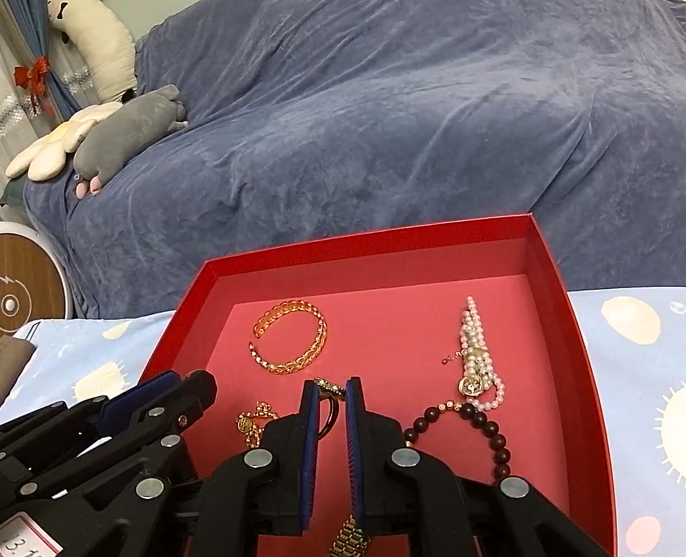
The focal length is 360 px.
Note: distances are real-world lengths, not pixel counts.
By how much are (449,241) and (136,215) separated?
0.820 meters

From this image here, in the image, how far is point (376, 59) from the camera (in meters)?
0.794

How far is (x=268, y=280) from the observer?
26.7 centimetres

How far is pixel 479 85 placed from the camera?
567 millimetres

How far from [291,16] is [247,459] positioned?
1135 millimetres

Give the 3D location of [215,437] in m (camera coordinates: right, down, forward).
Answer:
(-0.080, 0.100, 0.199)

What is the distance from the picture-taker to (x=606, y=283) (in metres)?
0.545

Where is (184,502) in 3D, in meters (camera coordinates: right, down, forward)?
(-0.036, 0.051, 0.063)

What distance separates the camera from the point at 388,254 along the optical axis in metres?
0.235

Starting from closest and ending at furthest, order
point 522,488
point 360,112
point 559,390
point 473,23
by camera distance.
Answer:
1. point 522,488
2. point 559,390
3. point 360,112
4. point 473,23

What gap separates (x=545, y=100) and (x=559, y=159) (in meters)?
0.114

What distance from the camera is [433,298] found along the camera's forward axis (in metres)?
0.234

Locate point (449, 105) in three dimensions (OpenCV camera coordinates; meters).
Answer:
(0.187, -0.303, 0.550)

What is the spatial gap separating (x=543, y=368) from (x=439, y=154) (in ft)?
1.538

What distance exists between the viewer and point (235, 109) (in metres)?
0.947

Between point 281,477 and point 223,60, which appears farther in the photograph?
point 223,60

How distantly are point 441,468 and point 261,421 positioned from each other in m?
0.155

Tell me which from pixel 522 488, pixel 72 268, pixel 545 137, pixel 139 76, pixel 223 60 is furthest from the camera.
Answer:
pixel 139 76

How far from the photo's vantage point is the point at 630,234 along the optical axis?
495 millimetres

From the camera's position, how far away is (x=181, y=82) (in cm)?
109.8

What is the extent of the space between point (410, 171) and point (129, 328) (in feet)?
1.606

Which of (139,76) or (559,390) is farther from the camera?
(139,76)

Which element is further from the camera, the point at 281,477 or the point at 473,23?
the point at 473,23
